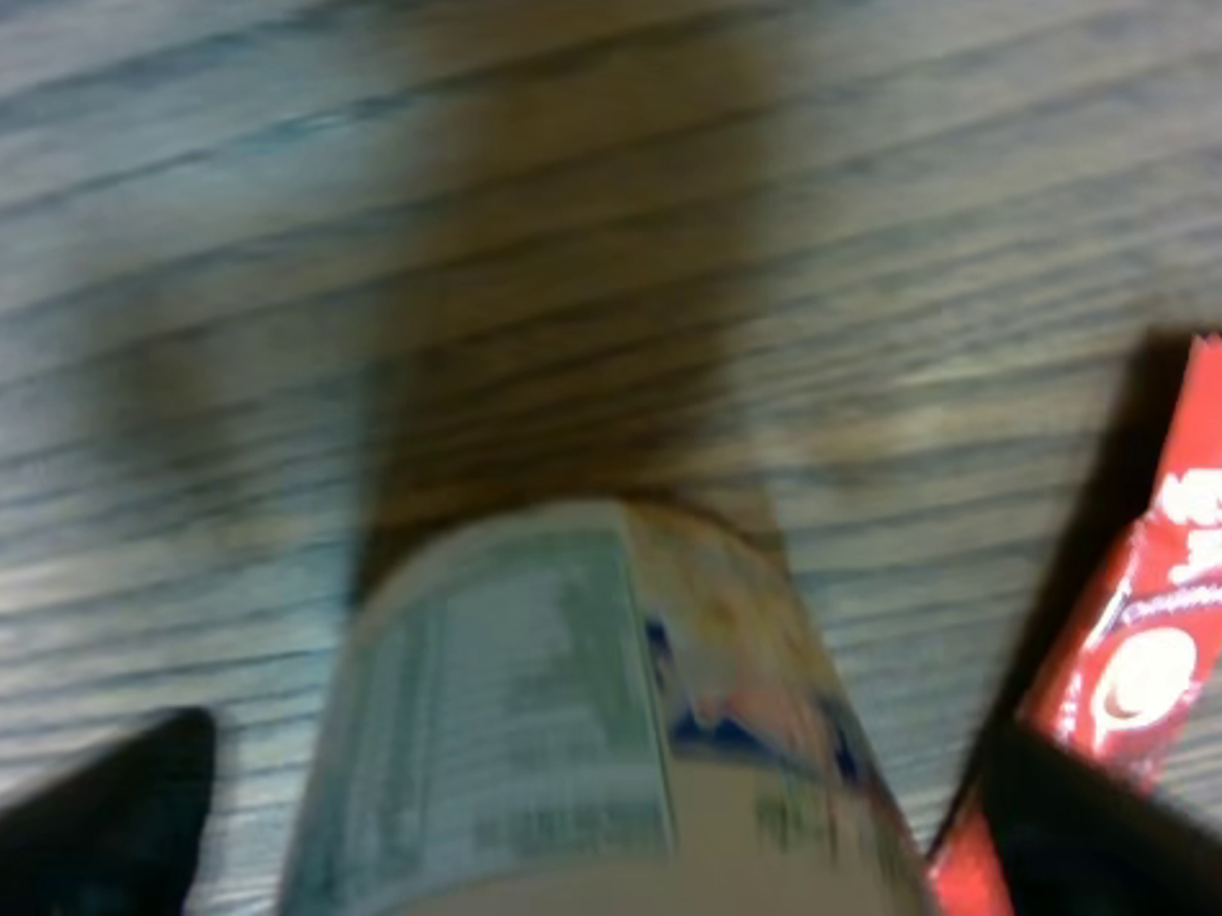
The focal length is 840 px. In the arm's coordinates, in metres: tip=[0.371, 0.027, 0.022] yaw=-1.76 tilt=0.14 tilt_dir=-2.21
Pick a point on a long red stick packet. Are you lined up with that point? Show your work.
Long red stick packet: at (1112, 696)
Spot straight below the gripper: (581, 606)
Offset right in the picture ≈ 0.083 m
Offset up in the picture ≈ -0.021 m
Picture right, in the arm's axes = (cos(yaw), sin(yaw)) = (cos(-1.76), sin(-1.76)) = (-0.188, -0.982)
Picture up, in the arm's axes = (-sin(yaw), cos(yaw)) = (0.982, -0.188)
Move = offset right × picture right + offset up × picture up = 0.083 × (-0.188, -0.982) + (-0.021) × (0.982, -0.188) = (-0.036, -0.078) m
Goal = tip + move = (0.371, 0.027) + (-0.036, -0.078) = (0.335, -0.051) m
Length of the move = √((-0.036)² + (-0.078)²) = 0.086 m
Lined up (within 0.02 m)? 0.086 ≥ 0.02, so no
